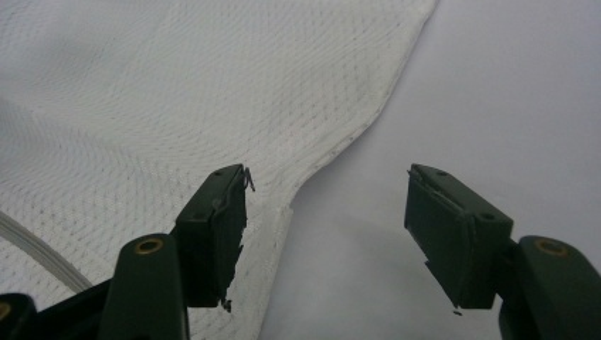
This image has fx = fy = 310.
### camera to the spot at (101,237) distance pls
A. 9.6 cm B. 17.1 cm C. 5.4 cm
B.

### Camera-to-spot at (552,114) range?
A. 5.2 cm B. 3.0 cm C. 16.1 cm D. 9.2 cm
C.

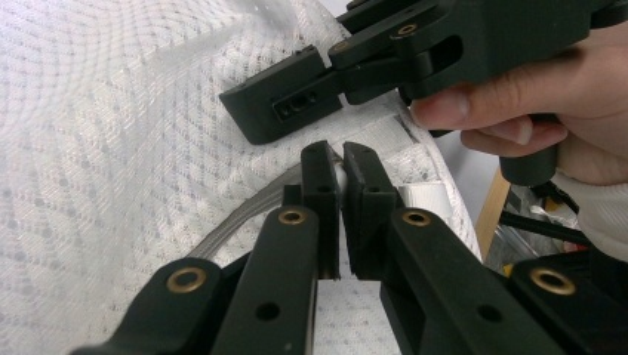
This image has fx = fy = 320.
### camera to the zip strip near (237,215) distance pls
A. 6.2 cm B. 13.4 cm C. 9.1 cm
B.

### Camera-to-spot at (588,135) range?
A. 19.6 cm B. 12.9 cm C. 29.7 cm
B.

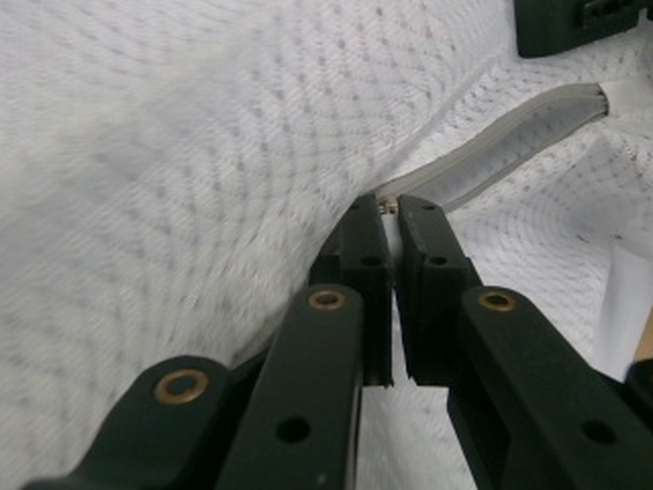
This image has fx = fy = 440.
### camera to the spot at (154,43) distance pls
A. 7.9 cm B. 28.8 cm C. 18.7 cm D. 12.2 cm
D.

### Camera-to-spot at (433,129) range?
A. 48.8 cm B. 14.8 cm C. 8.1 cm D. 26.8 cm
B.

